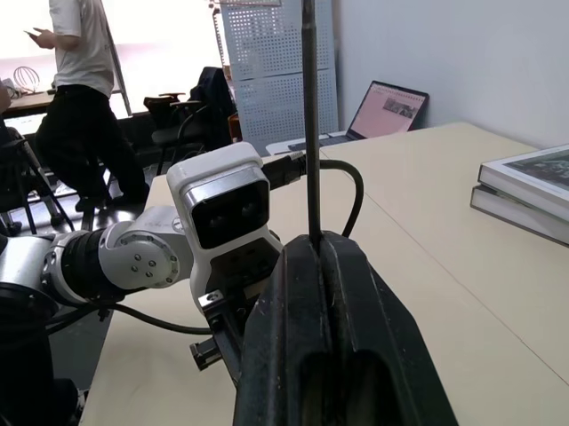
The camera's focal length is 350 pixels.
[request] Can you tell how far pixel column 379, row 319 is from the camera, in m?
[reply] 0.063 metres
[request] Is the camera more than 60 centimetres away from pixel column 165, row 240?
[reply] Nope
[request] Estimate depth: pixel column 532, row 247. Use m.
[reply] 0.426 metres
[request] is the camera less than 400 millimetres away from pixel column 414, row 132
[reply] Nope
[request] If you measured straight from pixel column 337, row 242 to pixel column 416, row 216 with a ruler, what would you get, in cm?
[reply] 47.4 centimetres
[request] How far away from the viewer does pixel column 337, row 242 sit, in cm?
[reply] 8.3 centimetres
